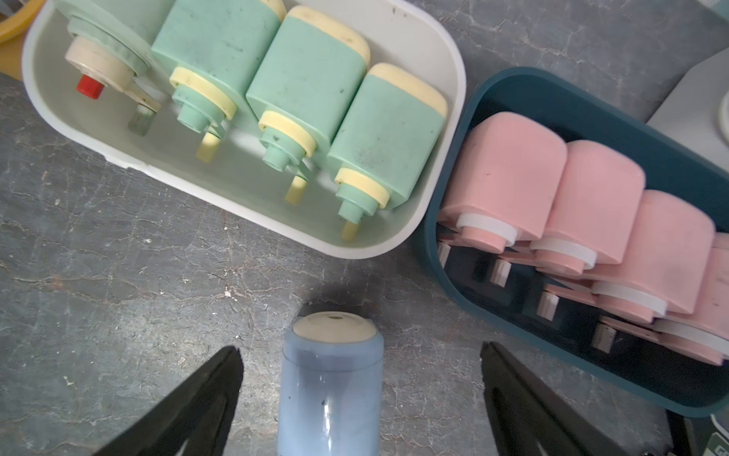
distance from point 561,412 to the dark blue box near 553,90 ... 20 centimeters
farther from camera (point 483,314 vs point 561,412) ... point 483,314
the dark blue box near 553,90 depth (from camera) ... 18 centimeters
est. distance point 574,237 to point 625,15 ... 29 centimeters
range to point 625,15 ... 27 centimeters
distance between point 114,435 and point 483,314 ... 27 centimeters
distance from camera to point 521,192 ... 15 centimeters
